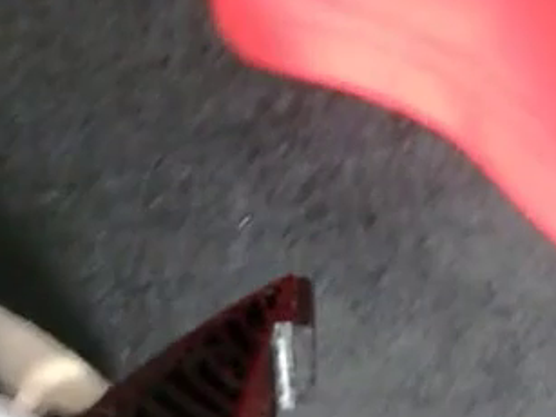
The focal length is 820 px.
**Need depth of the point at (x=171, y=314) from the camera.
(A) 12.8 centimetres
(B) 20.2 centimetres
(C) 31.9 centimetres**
B

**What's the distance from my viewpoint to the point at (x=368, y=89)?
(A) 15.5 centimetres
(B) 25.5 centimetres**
A

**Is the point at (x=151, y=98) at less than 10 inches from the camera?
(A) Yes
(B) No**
A

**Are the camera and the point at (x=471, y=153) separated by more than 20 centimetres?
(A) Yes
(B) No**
B

